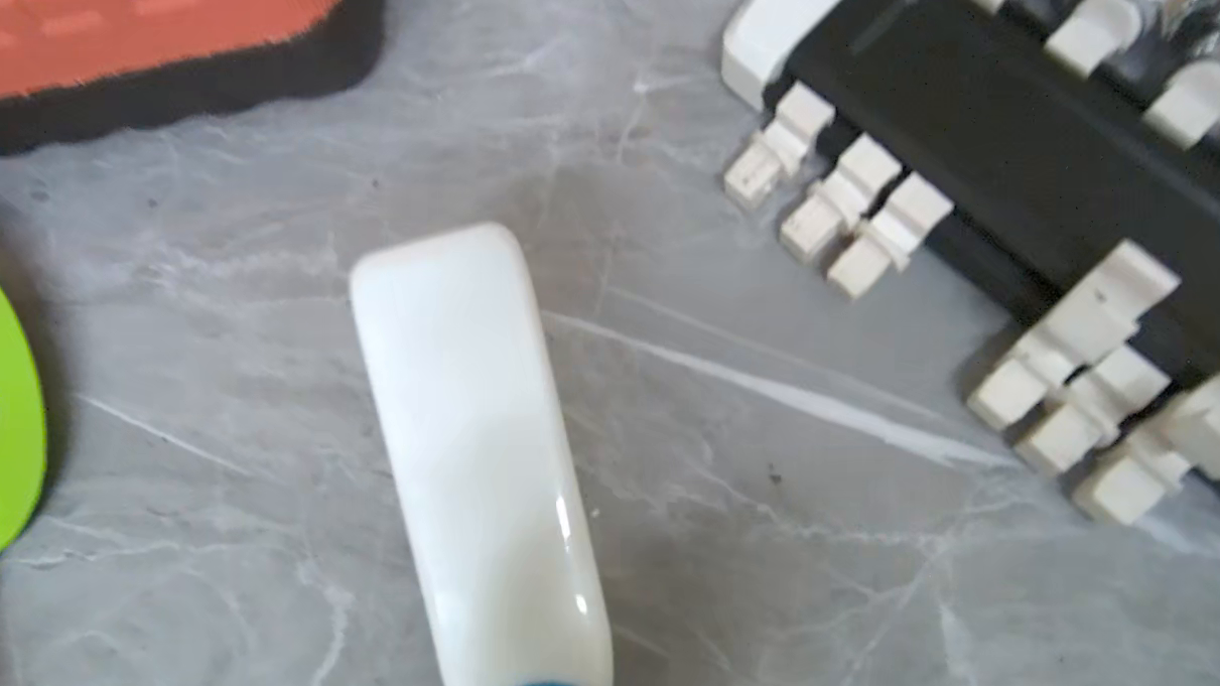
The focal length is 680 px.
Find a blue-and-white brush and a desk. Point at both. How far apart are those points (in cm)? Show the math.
Blue-and-white brush: at (485, 460), depth ≈ 12.7 cm
Desk: at (705, 460), depth ≈ 16.2 cm
Difference in the image plane ≈ 4.8 cm
Depth difference = 16.2 - 12.7 = 3.5 cm
Distance = sqrt(difference in the image plane^2 + depth difference^2) = sqrt(4.8^2 + 3.5^2) = 5.9 cm
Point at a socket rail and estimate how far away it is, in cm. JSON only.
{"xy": [1070, 136], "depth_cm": 14.5}
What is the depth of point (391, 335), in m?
0.129
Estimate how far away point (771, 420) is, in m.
0.162
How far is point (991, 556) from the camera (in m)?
0.147
